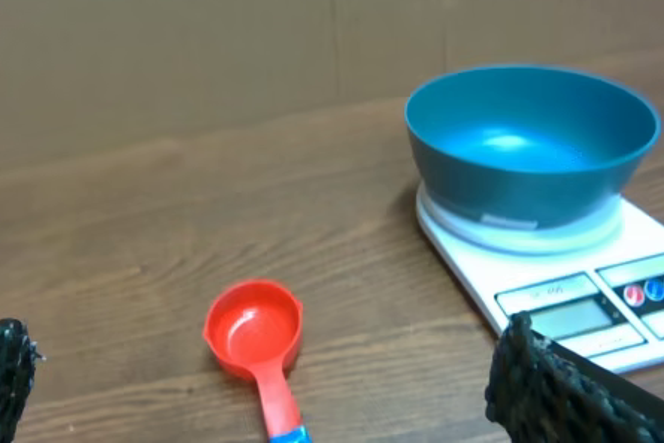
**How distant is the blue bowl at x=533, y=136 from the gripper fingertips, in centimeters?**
40.4 cm.

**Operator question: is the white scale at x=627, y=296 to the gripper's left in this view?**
Nope.

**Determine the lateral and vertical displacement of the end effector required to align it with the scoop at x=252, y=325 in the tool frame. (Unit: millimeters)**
Left 11 mm, down 173 mm.

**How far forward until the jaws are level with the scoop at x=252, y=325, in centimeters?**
18.8 cm.

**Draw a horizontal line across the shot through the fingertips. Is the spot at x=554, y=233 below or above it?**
Above.

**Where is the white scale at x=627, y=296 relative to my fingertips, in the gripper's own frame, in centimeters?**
Right 22.9 cm, down 13.2 cm, forward 17.1 cm.

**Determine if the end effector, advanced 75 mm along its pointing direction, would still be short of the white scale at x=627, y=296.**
Yep.

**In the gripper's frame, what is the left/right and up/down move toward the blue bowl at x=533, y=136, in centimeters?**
Right 23.0 cm, down 8.2 cm.

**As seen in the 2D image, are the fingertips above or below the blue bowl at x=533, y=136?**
Below.

